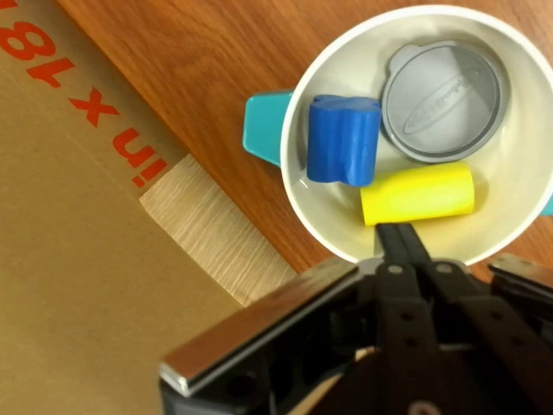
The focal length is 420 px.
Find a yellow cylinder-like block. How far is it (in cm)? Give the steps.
Position in the image: (420, 193)
Opposite edges: (361, 202), (475, 186)
Apparent size = sqrt((475 - 361)**2 + (202 - 186)**2) = 115 px
True size ~ 6.1 cm
Depth = focal length * true size / apparent size = 420 * 6.1 / 115 = 22.3 cm
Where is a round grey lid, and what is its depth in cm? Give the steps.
Position in the image: (446, 101)
Opposite edges: (381, 104), (503, 98)
Apparent size = sqrt((503 - 381)**2 + (104 - 98)**2) = 122 px
True size ~ 6.5 cm
Depth = focal length * true size / apparent size = 420 * 6.5 / 122 = 22.4 cm
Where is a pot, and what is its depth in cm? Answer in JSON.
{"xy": [540, 149], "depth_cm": 19.9}
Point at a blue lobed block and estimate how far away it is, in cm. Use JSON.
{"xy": [342, 143], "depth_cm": 21.3}
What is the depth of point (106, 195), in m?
0.238
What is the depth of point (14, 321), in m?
0.176
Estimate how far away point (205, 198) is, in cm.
29.4
